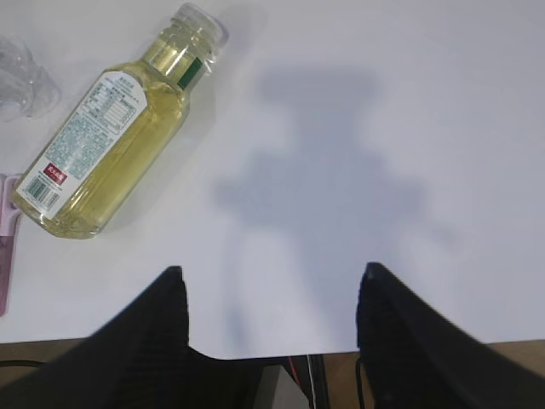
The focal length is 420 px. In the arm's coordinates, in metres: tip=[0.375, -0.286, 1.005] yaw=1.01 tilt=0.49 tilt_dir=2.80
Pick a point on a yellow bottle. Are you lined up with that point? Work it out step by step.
Yellow bottle: at (80, 179)
Spot straight below the gripper: (296, 234)
Gap right in the image ~ -0.154 m
Gap up in the image ~ 0.042 m
Image right, in the arm's axes = (cos(yaw), sin(yaw)) = (cos(1.01), sin(1.01)) = (0.532, 0.847)
Image up, in the arm's axes = (-sin(yaw), cos(yaw)) = (-0.847, 0.532)
Move = gap right * image right + gap up * image up = -0.154 * (0.532, 0.847) + 0.042 * (-0.847, 0.532) = (-0.118, -0.108) m
Target = tip + move = (0.375, -0.286) + (-0.118, -0.108) = (0.257, -0.394) m
Length of the move = sqrt((-0.118)**2 + (-0.108)**2) = 0.160 m
Lined up (within 0.02 m)? 0.160 >= 0.02, so no
